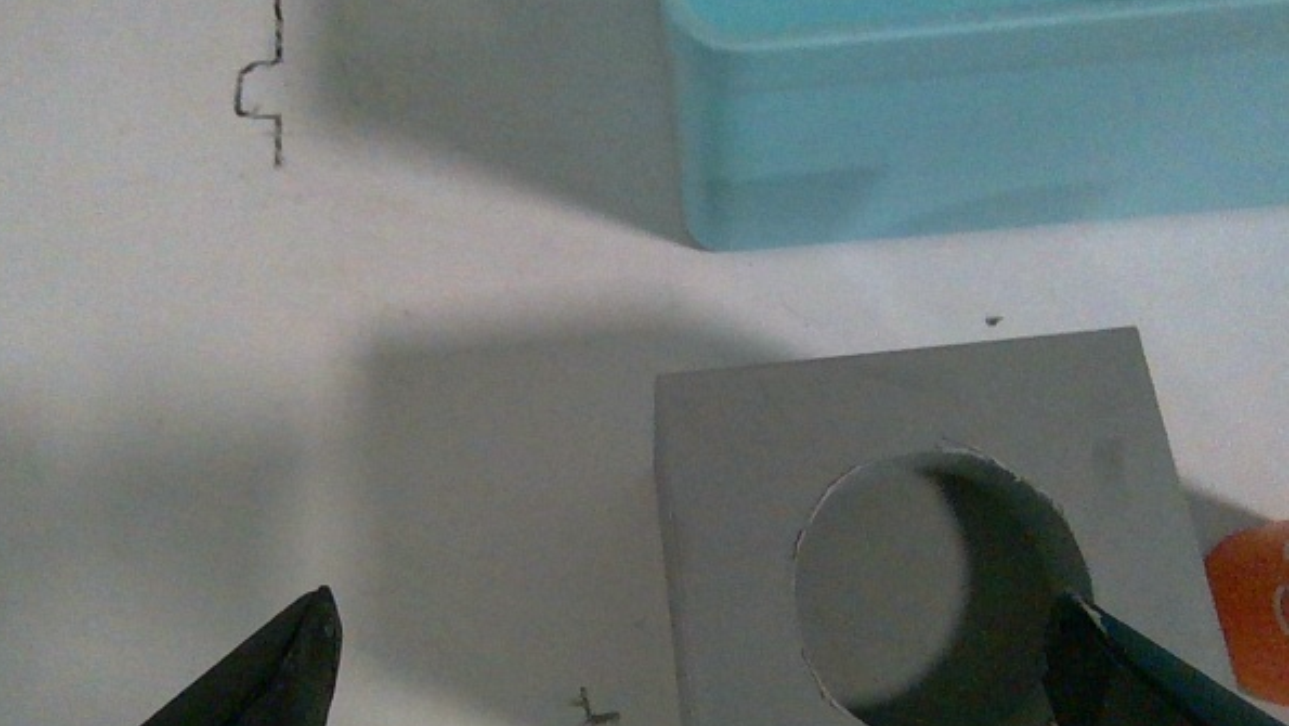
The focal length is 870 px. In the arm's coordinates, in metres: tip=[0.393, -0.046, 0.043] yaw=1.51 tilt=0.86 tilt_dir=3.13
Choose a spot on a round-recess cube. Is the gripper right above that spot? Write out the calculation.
Round-recess cube: pixel (750, 536)
Going straight down, the gripper lands at: (647, 667)
Gap right in the picture: about 0.017 m
Gap up in the picture: about 0.017 m
Picture right, in the arm's axes = (cos(yaw), sin(yaw)) = (cos(1.51), sin(1.51)) = (0.061, 0.998)
Picture up, in the arm's axes = (-sin(yaw), cos(yaw)) = (-0.998, 0.061)
Move = gap right * picture right + gap up * picture up = 0.017 * (0.061, 0.998) + 0.017 * (-0.998, 0.061) = (-0.016, 0.018) m
Goal = tip + move = (0.393, -0.046) + (-0.016, 0.018) = (0.377, -0.028) m
Distance to move = sqrt((-0.016)^2 + 0.018^2) = 0.024 m
Lined up (within 0.02 m)? 0.024 >= 0.02, so no
